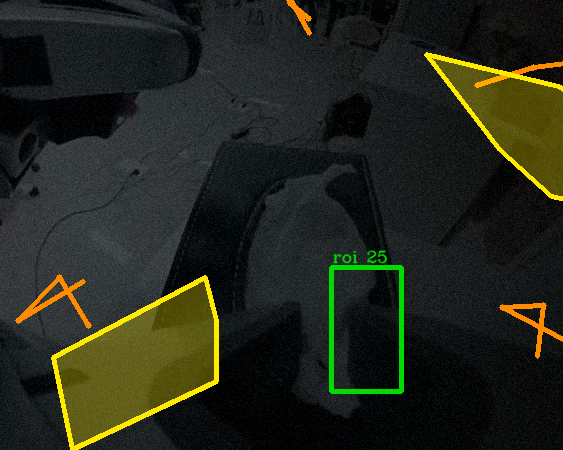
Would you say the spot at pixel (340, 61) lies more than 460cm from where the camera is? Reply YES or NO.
NO.

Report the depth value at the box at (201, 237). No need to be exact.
That's 15cm.

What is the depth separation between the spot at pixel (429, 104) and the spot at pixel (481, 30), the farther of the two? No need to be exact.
My estimate is 46cm.

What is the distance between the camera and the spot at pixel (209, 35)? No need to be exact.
Close to 307cm.

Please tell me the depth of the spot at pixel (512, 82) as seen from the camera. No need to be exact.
Maybe 51cm.

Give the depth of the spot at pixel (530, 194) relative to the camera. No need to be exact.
50cm.

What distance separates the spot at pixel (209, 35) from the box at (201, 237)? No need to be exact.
~419cm

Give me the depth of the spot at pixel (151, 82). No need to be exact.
It's 8cm away.

